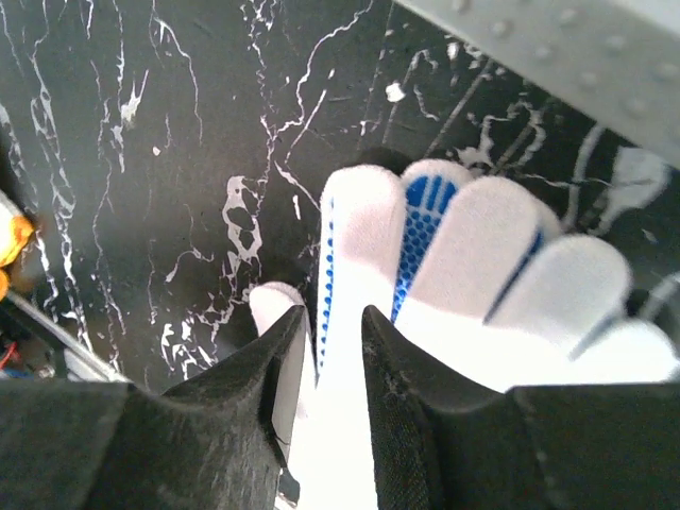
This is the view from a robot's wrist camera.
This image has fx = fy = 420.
Query: Which is more close to camera, pixel (618, 300) or pixel (232, 379)?
[a] pixel (232, 379)
[b] pixel (618, 300)
Result: [a] pixel (232, 379)
Query: How far off is pixel (33, 252) from whoever took this picture?
[a] 15.5 cm
[b] 33.3 cm
Result: [b] 33.3 cm
Query: Of the two, pixel (441, 90) and pixel (202, 350), which is closest to the camera?
[a] pixel (441, 90)
[b] pixel (202, 350)
Result: [a] pixel (441, 90)
Query: Pixel (410, 28) — depth?
[a] 13.7 cm
[b] 29.0 cm
Result: [a] 13.7 cm
